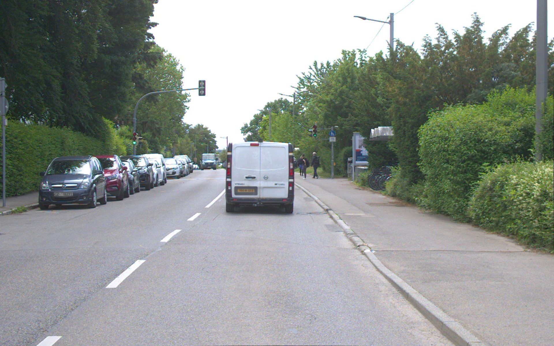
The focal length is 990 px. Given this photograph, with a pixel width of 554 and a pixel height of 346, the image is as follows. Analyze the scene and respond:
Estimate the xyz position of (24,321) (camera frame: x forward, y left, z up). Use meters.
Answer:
(9.03, 2.28, -1.38)

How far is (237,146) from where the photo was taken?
25.6 m

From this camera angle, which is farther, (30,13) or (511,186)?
(30,13)

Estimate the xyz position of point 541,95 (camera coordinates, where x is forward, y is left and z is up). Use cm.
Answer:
(2592, -698, 194)

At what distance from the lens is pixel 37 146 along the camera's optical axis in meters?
36.6

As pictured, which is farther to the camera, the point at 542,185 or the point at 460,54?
the point at 460,54

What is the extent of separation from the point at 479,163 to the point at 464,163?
1.41ft

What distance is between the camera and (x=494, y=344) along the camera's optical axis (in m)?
7.71

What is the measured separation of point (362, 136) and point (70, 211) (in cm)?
3344

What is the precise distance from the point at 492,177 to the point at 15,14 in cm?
2893

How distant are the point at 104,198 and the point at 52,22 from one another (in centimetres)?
2130

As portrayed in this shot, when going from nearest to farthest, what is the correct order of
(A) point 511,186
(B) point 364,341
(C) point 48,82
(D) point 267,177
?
(B) point 364,341 → (A) point 511,186 → (D) point 267,177 → (C) point 48,82

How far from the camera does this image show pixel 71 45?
50565mm

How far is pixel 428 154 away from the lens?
89.2ft

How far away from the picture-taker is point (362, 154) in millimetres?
59657

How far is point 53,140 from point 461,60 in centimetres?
1804

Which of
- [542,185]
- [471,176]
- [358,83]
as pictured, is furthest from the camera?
[358,83]

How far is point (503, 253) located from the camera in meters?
15.9

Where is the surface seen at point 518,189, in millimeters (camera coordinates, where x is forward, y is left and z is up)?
(18052, -4441, -367)

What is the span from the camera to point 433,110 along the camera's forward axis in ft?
101

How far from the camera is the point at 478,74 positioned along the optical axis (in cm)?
3190

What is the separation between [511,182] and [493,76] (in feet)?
37.2

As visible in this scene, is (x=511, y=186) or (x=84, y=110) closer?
(x=511, y=186)
